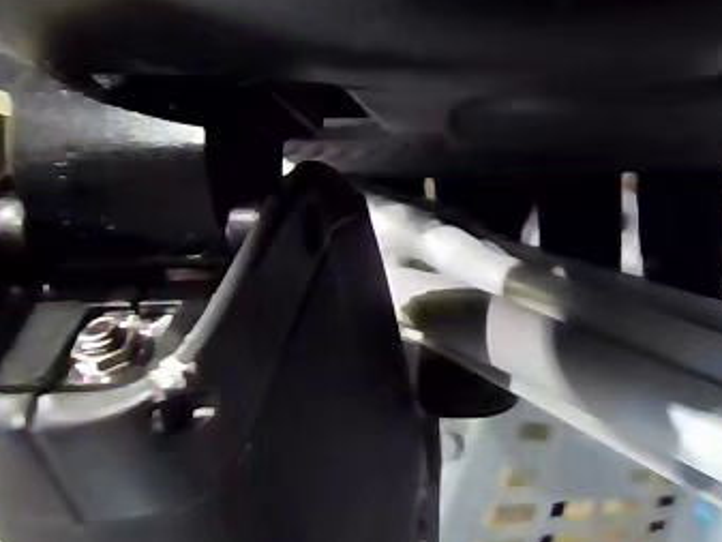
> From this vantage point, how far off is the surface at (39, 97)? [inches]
2.7in
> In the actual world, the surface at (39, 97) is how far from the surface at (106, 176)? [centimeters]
1.0cm
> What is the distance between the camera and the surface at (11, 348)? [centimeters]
7.0cm
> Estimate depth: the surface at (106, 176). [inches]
2.8in
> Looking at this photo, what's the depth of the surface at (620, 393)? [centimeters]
8.0cm
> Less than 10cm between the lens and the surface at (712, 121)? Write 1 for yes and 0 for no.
1
